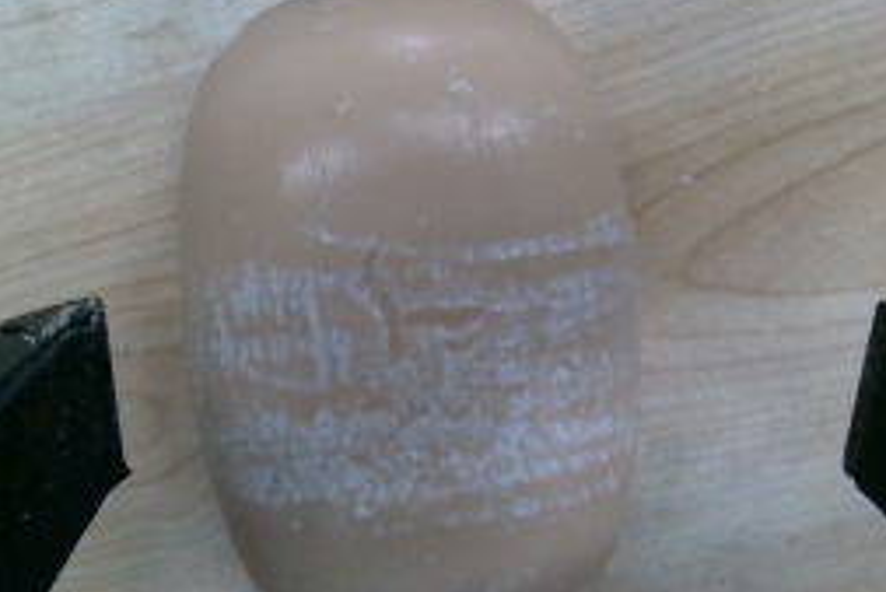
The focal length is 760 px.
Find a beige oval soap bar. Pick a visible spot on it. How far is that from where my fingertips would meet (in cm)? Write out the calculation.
Where the fingertips would meet: pixel (471, 359), depth: about 11.2 cm
Beige oval soap bar: pixel (411, 274), depth: about 8.4 cm
Ahead = object depth - fingertip depth = 8.4 - 11.2 = -2.8 cm
Right of the fingertips: about -0.9 cm
Down from the fingertips: about -1.1 cm
Straight-line distance = sqrt(ahead^2 + right^2 + down^2) = sqrt((-2.8)^2 + (-0.9)^2 + (-1.1)^2) = 3.1 cm
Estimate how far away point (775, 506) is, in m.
0.121
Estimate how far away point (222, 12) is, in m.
0.105
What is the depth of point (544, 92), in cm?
7.7
